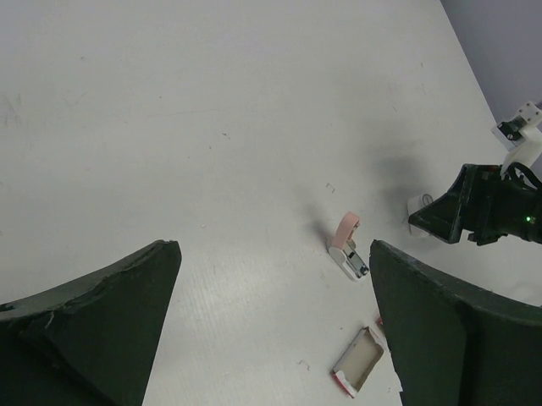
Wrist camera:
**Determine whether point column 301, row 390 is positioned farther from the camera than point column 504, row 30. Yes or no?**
No.

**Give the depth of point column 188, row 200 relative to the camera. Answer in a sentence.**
In camera coordinates, point column 188, row 200 has a depth of 37.3 cm.

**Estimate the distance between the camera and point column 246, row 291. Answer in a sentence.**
Measured from the camera, point column 246, row 291 is 37.3 cm away.

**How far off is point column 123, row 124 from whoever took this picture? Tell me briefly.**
Point column 123, row 124 is at a depth of 36.4 cm.

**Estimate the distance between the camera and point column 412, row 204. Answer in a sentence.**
Point column 412, row 204 appears at a camera distance of 50.7 cm.

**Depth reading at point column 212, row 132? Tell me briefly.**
The depth at point column 212, row 132 is 40.8 cm.

